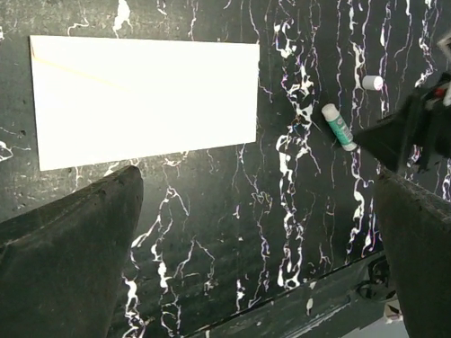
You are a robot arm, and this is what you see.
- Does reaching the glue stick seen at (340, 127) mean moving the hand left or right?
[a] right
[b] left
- [a] right
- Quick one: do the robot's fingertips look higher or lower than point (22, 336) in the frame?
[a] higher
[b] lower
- [a] higher
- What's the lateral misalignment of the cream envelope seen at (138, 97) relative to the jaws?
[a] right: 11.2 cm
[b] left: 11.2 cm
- [b] left: 11.2 cm
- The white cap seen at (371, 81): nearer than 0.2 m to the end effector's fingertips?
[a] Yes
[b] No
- [b] No
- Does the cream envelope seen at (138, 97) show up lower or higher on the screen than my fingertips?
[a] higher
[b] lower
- [a] higher
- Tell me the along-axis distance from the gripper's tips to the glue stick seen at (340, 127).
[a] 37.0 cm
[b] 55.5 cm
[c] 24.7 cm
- [c] 24.7 cm
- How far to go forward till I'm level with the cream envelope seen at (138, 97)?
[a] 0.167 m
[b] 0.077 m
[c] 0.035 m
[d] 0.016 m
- [a] 0.167 m
